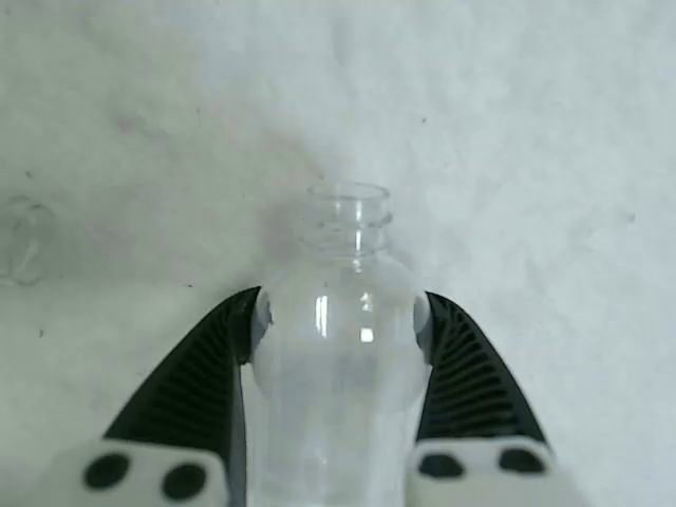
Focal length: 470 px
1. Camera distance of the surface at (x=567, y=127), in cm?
Roughly 15.2 centimeters from the viewpoint.
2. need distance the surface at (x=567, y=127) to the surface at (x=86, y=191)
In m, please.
Straight line: 0.148 meters.
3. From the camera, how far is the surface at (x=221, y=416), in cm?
Maybe 9.3 centimeters.
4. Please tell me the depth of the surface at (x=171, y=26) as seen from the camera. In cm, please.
About 12.9 centimeters.
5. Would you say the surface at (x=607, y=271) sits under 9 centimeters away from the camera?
No
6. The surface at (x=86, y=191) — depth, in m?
0.139 meters, roughly.
